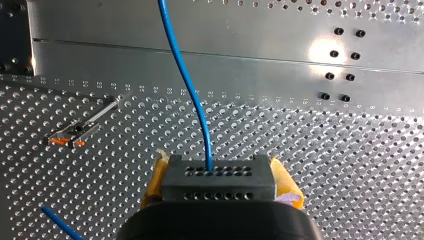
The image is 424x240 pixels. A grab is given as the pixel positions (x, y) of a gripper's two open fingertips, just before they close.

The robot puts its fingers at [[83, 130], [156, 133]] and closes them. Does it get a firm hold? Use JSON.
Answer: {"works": false, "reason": "finger_hits_object"}

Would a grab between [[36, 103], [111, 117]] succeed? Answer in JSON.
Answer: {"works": false, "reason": "misses"}

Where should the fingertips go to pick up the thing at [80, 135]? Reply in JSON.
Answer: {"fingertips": [[36, 142], [111, 122]]}

